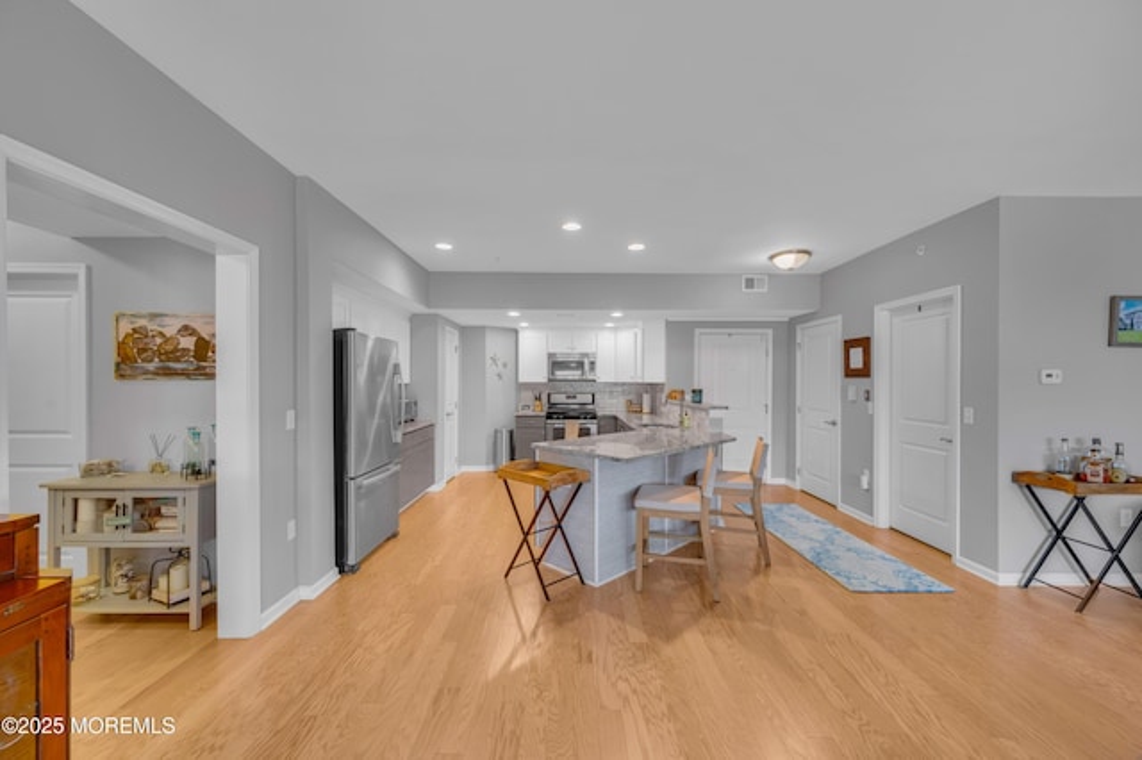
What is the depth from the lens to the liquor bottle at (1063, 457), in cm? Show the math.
Edges: (1063, 437), (1063, 474)
Real size parallel to the image plane ≈ 25.0 cm
Size in pixels = 474 − 437 = 37 px
Focal length ≈ 480 px
Depth = focal length × real size / size in pixels = 480 × 25.0 / 37 = 324.3 cm
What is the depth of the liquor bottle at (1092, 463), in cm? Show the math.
Edges: (1097, 437), (1091, 483)
Real size parallel to the image plane ≈ 29.3 cm
Size in pixels = √((1097 − 1091)² + (483 − 437)²) = 46 px
Depth = focal length × real size / size in pixels = 480 × 29.3 / 46 = 305.7 cm
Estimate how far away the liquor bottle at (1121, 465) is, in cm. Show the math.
Edges: (1117, 441), (1121, 483)
Real size parallel to the image plane ≈ 25.9 cm
Size in pixels = √((1121 − 1117)² + (483 − 441)²) = 42 px
Depth = focal length × real size / size in pixels = 480 × 25.9 / 42 = 296.0 cm
